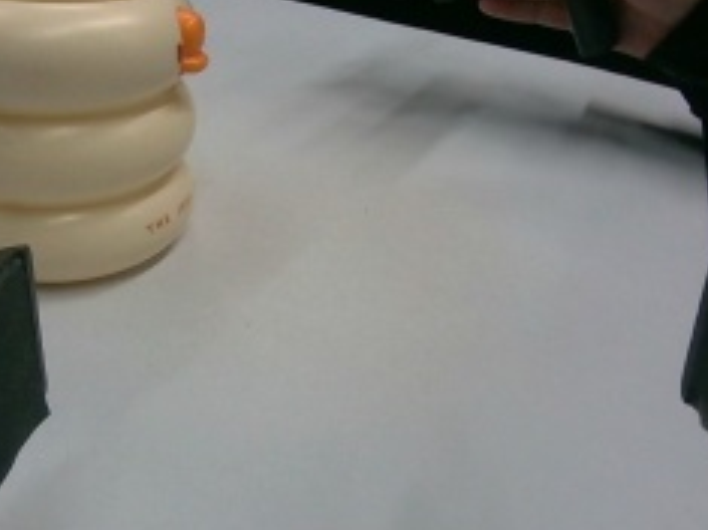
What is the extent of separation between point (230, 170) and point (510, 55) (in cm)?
34.2

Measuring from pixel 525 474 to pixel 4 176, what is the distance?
18.7 cm

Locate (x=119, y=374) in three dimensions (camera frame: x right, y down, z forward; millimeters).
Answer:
(-75, 35, 205)

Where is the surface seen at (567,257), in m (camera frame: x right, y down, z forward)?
(0.097, -0.004, 0.309)

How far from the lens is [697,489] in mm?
206

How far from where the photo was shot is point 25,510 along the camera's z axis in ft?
0.53

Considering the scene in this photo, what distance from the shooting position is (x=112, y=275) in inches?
9.65

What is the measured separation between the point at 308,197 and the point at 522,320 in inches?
4.64

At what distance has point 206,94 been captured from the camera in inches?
16.19

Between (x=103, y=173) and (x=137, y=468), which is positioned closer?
(x=137, y=468)

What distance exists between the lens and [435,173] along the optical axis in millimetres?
364

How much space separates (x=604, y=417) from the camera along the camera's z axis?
8.88 inches

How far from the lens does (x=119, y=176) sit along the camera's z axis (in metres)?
0.22

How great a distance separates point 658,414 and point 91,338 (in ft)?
0.64

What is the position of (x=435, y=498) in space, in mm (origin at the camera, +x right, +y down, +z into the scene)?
(22, 65, 187)

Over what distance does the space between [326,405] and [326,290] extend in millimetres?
61

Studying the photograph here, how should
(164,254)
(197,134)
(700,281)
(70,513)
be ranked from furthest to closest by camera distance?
(197,134) → (700,281) → (164,254) → (70,513)

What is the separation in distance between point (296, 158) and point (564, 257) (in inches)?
5.74

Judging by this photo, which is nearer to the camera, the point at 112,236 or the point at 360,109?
the point at 112,236

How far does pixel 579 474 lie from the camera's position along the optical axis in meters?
0.20

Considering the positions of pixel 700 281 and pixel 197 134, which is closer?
pixel 700 281

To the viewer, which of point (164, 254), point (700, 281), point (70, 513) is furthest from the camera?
point (700, 281)

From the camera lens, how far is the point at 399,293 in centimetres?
26.5
